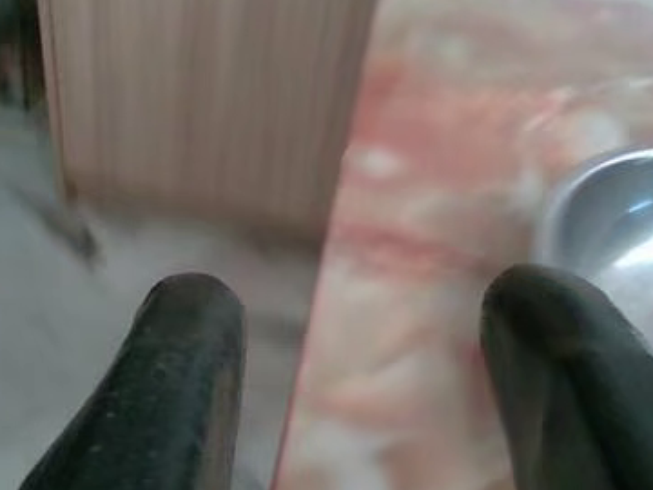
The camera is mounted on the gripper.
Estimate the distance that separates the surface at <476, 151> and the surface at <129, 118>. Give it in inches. ~37.2 in.
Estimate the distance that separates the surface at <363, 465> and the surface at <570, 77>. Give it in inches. ~10.7 in.
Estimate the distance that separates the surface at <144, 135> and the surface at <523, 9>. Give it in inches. ~32.8 in.
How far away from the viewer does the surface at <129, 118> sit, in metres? ~1.155 m.
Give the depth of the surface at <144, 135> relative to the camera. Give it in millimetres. ~1172 mm.
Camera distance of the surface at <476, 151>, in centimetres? ~30.1 cm.
